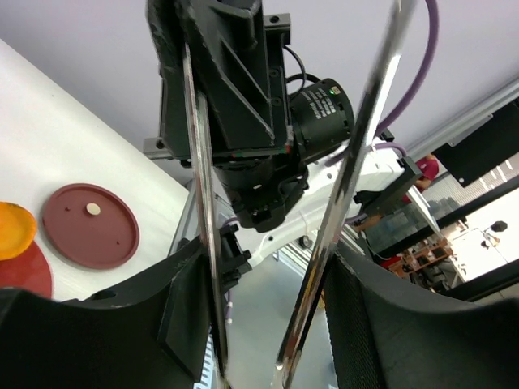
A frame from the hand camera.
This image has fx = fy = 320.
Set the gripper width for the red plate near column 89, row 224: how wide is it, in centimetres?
14.2 cm
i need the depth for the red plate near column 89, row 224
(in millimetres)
474 mm
